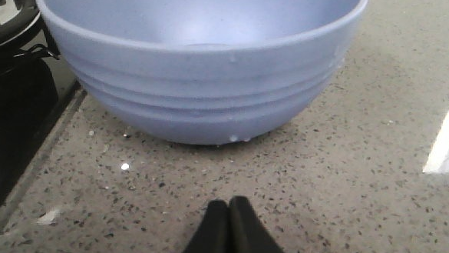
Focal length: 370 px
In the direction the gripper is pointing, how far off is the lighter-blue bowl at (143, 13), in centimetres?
15.5
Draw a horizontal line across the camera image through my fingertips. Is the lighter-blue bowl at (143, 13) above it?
yep
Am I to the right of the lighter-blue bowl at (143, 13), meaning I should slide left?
yep
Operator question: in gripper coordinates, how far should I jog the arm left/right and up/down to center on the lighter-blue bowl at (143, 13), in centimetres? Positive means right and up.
-5.5, 5.2
